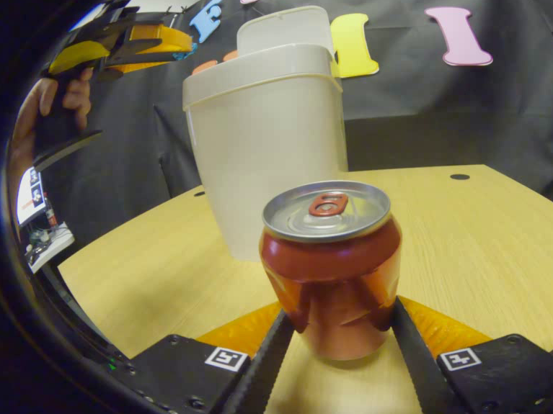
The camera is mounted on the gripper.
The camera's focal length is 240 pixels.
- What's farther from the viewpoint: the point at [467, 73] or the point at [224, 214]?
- Of the pair the point at [467, 73] and the point at [224, 214], the one farther out is the point at [467, 73].
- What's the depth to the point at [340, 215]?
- The camera sees the point at [340, 215] at a depth of 88 mm.
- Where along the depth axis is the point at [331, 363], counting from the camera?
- The camera is separated from the point at [331, 363] by 142 mm.
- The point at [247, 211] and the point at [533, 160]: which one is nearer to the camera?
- Of the point at [247, 211] and the point at [533, 160], nearest the camera position is the point at [247, 211].
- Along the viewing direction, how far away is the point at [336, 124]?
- In camera coordinates, the point at [336, 124] has a depth of 265 mm.
